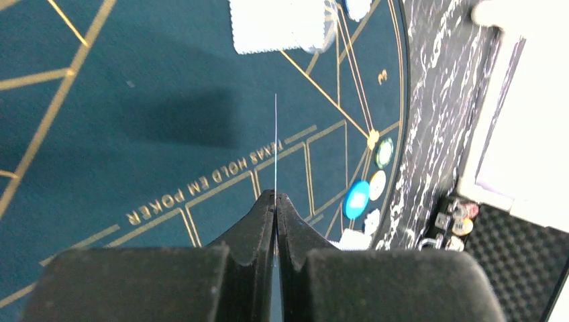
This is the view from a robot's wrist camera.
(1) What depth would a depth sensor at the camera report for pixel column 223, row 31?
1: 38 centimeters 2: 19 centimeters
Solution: 2
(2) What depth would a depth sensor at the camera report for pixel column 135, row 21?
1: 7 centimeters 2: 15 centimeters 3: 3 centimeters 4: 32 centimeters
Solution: 2
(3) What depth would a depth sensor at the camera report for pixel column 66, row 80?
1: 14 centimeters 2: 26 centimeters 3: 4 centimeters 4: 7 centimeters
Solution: 1
